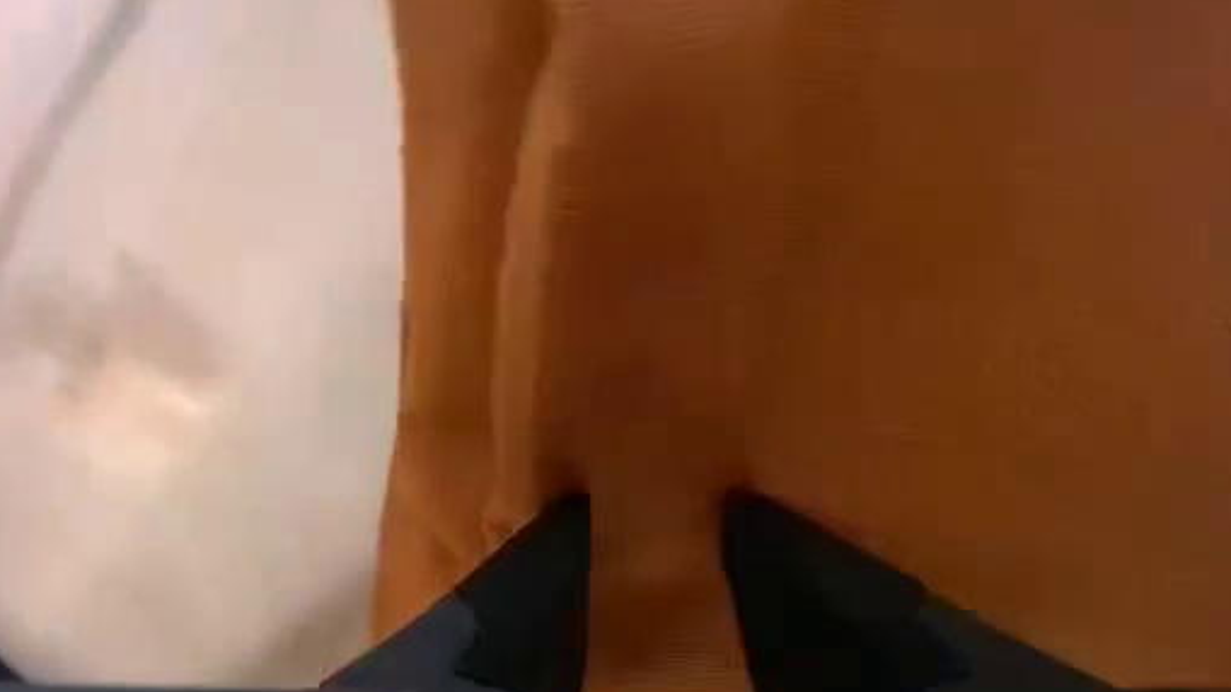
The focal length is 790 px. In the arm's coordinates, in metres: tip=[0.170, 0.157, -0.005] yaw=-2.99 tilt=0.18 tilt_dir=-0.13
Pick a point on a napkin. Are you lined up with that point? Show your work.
Napkin: pixel (654, 545)
Where the gripper would land: (668, 531)
Gap right in the image: about -0.002 m
Gap up in the image: about -0.001 m
Image right, in the arm's axes = (cos(yaw), sin(yaw)) = (cos(-2.99), sin(-2.99)) = (-0.989, -0.151)
Image up, in the arm's axes = (-sin(yaw), cos(yaw)) = (0.151, -0.989)
Move = gap right * image right + gap up * image up = -0.002 * (-0.989, -0.151) + (-0.001) * (0.151, -0.989) = (0.002, 0.001) m
Goal = tip + move = (0.170, 0.157) + (0.002, 0.001) = (0.172, 0.158) m
Length of the move = sqrt(0.002^2 + 0.001^2) = 0.002 m
Lined up (within 0.02 m)? 0.002 < 0.02, so yes
